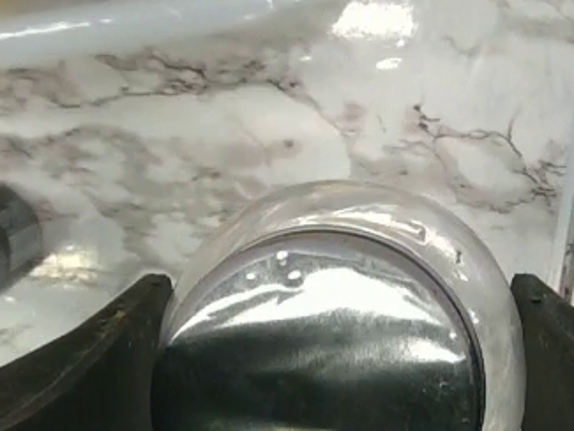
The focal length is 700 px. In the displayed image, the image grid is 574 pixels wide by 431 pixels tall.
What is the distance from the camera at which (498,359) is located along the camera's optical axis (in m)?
0.123

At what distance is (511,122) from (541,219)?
2.27 inches

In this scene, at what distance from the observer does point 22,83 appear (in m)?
0.354

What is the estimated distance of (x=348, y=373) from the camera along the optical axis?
116 millimetres

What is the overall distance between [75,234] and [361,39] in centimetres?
17.6

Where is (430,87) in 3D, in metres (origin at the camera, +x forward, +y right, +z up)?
(0.359, 0.076, 0.067)

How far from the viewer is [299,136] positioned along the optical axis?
362mm

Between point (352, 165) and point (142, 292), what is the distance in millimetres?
239

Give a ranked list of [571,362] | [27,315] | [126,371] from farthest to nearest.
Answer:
[27,315], [126,371], [571,362]

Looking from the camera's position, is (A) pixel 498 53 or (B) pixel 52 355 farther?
(A) pixel 498 53

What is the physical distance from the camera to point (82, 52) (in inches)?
9.97

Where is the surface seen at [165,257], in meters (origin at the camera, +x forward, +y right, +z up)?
(0.371, -0.062, -0.021)

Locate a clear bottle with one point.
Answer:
(315,426)

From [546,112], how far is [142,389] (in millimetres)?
302

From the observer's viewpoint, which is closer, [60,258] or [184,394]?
[184,394]

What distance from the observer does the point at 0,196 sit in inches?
13.33

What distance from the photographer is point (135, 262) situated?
372 mm

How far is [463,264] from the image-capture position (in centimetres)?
12.7
